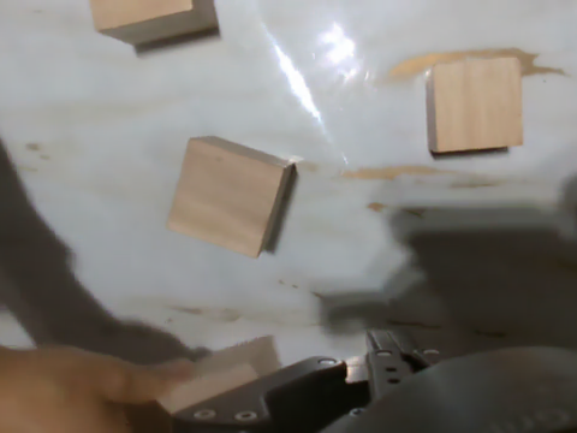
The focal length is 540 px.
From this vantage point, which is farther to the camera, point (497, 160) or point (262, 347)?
point (262, 347)

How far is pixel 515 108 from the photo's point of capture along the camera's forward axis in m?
0.309

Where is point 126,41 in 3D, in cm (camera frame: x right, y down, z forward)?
(-10.7, -11.6, 36.3)

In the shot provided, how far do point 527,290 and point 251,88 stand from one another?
235 millimetres

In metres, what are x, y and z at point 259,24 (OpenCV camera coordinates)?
(-0.020, -0.129, 0.368)

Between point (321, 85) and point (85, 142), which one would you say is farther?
point (85, 142)

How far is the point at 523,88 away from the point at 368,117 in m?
0.101

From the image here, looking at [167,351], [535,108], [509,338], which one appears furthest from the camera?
[167,351]

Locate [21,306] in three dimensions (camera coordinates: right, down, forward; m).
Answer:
(-0.205, 0.069, 0.421)

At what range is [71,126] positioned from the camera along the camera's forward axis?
394mm

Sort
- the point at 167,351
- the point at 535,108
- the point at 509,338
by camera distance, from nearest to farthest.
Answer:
the point at 535,108 → the point at 509,338 → the point at 167,351

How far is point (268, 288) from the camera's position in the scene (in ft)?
1.297

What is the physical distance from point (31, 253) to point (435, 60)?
322 millimetres

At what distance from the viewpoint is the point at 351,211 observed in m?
0.380

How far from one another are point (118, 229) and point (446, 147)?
0.239m

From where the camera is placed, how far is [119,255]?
0.405 m

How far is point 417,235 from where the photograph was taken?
0.377m

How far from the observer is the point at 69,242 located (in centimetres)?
40.8

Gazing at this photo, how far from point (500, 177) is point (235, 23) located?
0.207 metres

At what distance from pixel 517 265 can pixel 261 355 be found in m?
0.191

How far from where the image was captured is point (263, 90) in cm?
37.4

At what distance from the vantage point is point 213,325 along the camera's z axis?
1.328ft

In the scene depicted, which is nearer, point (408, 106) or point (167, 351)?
point (408, 106)
